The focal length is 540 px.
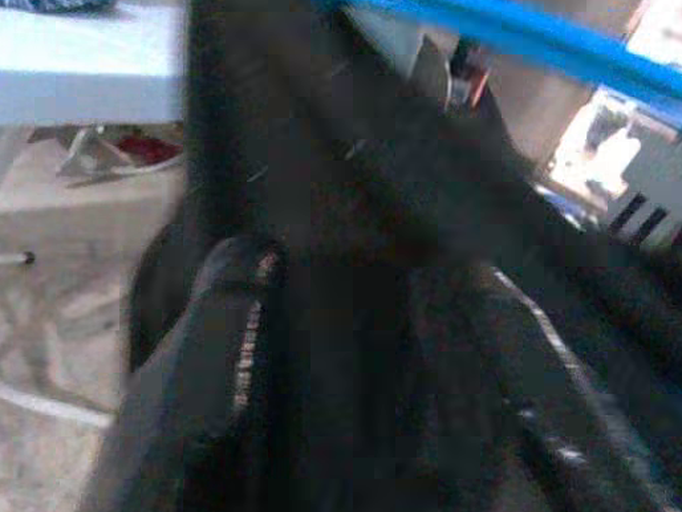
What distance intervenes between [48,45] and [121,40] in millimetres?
67

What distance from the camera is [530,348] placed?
0.069 metres

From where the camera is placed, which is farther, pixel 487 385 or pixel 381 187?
pixel 381 187

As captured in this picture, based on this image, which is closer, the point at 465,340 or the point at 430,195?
the point at 465,340

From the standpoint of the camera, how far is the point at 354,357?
0.338ft

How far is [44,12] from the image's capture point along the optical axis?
1.359 feet

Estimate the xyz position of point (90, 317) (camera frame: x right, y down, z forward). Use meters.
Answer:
(-0.522, 0.129, 1.092)

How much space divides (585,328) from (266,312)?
0.186 feet

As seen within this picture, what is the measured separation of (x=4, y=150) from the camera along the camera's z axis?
55.3 centimetres

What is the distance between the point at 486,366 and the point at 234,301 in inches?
1.36

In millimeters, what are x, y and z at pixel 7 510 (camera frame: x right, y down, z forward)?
(-495, 377, 772)

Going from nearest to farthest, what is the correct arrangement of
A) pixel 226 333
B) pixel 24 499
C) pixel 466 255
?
pixel 226 333 < pixel 466 255 < pixel 24 499

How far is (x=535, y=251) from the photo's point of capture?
98mm

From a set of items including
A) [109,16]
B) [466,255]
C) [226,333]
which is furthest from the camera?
[109,16]

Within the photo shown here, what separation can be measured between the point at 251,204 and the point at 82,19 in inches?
16.31

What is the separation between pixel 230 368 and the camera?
2.46 inches

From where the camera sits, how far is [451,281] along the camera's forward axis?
0.294ft

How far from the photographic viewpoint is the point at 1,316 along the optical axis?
100.4 centimetres

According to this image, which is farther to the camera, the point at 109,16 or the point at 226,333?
the point at 109,16

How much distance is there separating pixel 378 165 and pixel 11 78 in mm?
323

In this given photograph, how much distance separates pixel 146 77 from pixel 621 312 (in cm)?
37.7

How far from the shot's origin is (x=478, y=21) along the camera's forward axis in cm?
10.5

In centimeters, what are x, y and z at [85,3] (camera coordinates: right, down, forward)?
(-21.7, -21.4, 43.7)
